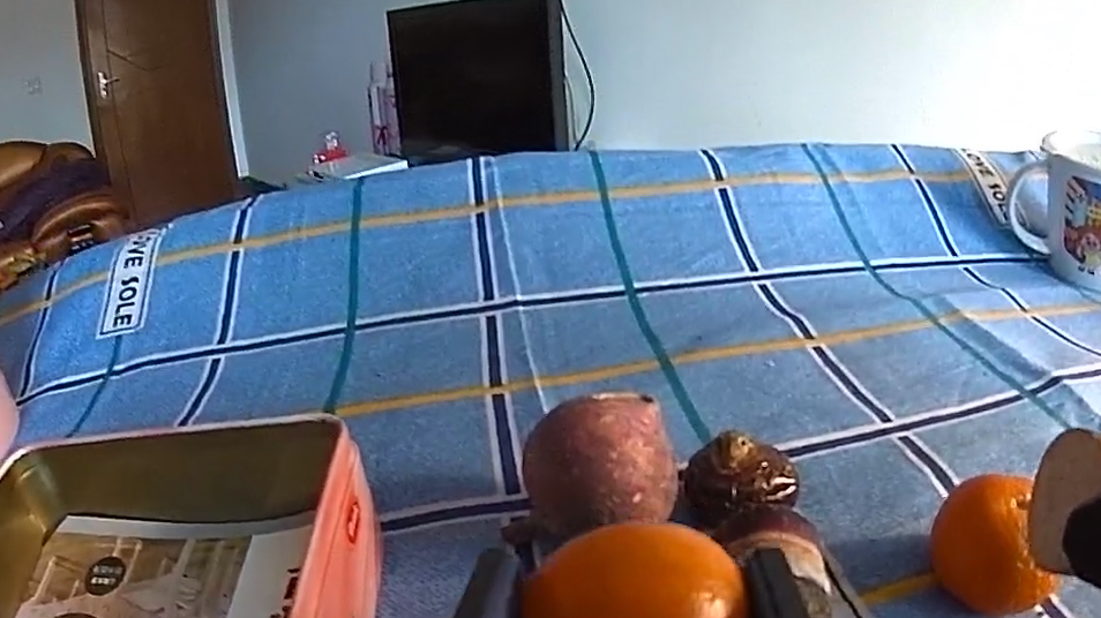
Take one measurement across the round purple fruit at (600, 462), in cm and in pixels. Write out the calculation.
True span ~ 4.6 cm
Endpoints: (522, 477), (671, 449)
Span in the image = sqrt((671 - 522)**2 + (477 - 449)**2) = 152 px
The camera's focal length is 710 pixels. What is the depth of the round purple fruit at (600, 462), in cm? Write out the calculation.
Distance = focal length * true span / span in the image = 710 * 4.6 / 152 = 21.5 cm
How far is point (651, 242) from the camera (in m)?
0.418
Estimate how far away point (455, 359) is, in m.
0.339
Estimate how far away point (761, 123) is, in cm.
140.5
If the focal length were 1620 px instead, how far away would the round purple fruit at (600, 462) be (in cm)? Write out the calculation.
Distance = focal length * true span / span in the image = 1620 * 4.6 / 152 = 49.0 cm
